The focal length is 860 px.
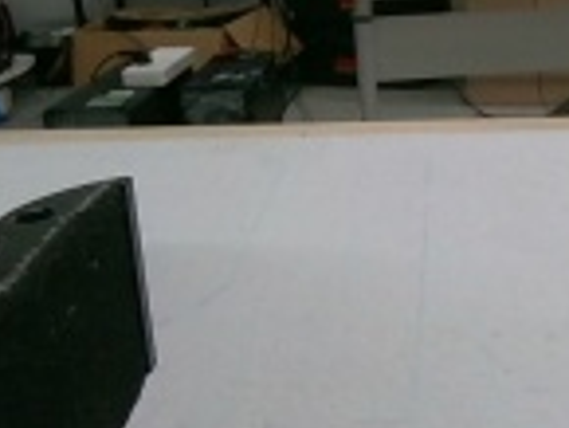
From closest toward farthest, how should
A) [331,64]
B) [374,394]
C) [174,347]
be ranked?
[374,394], [174,347], [331,64]

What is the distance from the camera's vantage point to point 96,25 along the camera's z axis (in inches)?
118.35

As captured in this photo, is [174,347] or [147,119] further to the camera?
[147,119]

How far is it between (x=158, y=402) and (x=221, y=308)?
0.052 metres

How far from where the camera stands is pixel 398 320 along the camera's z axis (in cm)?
27.1

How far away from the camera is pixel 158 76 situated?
1.852m

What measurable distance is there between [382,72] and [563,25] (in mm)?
439

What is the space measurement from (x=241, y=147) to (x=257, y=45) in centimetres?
248.6

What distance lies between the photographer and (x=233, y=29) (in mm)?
2794

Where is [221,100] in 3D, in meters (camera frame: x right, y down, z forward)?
(-0.127, -0.248, 1.893)

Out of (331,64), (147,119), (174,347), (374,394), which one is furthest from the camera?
(331,64)

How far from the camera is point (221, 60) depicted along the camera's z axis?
2078mm

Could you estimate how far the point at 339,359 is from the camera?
9.99 inches

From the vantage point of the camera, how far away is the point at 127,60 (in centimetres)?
194.4

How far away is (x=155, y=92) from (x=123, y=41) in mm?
1020

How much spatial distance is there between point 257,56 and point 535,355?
196.0cm

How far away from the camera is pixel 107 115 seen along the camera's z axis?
5.622 ft

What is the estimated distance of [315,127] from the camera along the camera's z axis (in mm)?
476

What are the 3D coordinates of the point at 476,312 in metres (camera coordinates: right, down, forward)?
(0.062, 0.031, 0.268)

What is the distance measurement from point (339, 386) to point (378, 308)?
46 mm

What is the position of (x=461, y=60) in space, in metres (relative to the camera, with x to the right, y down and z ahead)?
(0.414, -0.358, 1.947)
